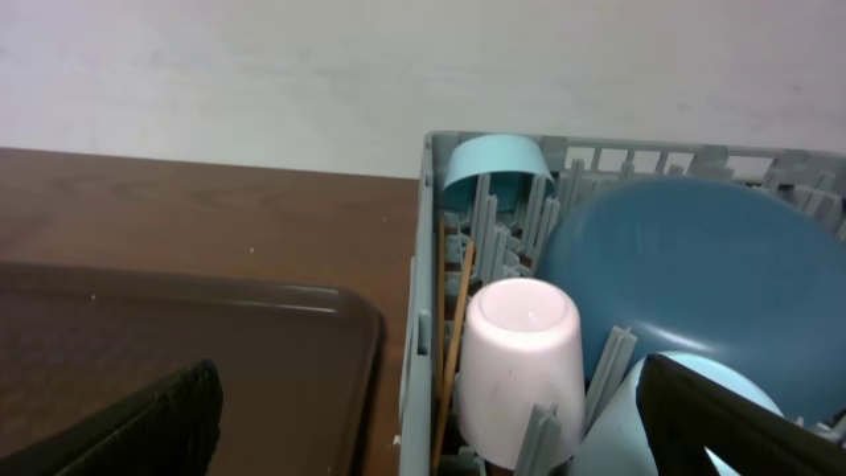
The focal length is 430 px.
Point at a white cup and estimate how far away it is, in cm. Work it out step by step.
Pixel: (521, 348)
Edges: (515, 279), (522, 439)
Size in the image = sqrt((522 - 515)^2 + (439 - 279)^2) = 160 px
Actual size: about 7.9 cm
Distance from the camera = focal length * actual size / size in the image = 430 * 7.9 / 160 = 21.2 cm
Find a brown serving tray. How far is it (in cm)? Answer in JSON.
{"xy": [103, 329], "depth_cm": 33.3}
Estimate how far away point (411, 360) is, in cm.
18.8
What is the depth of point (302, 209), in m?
0.526
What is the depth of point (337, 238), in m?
0.470
